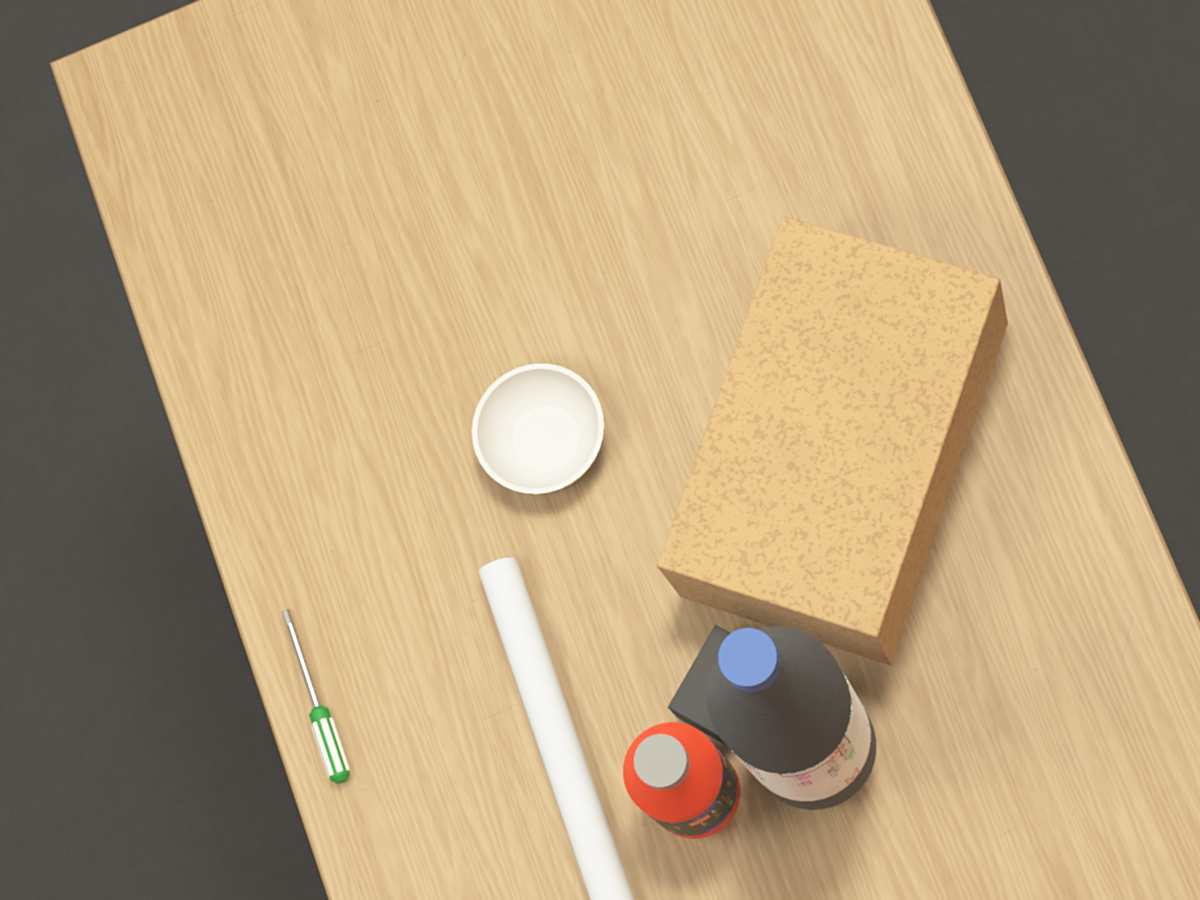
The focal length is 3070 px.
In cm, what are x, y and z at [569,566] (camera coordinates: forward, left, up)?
(190.2, 1.9, -7.2)

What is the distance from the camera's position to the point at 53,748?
2.862 metres

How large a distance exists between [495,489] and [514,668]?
12.1 cm

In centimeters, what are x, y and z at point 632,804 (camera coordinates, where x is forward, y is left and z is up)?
(185.8, -2.0, -21.5)

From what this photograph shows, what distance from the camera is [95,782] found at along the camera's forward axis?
9.338ft

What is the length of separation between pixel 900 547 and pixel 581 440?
242mm

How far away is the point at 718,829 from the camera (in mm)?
1839

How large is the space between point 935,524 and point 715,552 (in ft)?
0.487

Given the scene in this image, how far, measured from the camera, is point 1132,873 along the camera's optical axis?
5.890 ft

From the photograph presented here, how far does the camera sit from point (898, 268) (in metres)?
1.813

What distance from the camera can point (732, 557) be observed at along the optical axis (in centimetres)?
178.8

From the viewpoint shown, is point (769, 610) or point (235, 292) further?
point (235, 292)

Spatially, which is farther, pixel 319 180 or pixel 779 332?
pixel 319 180

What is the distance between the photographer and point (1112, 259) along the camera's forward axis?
2795mm

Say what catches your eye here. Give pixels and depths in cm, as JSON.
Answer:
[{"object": "box", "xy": [835, 438], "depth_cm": 179.5}]

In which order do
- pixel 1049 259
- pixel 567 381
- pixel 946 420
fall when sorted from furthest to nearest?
pixel 1049 259 → pixel 567 381 → pixel 946 420

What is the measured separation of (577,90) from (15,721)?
1.150 metres

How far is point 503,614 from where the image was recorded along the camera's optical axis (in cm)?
187.7
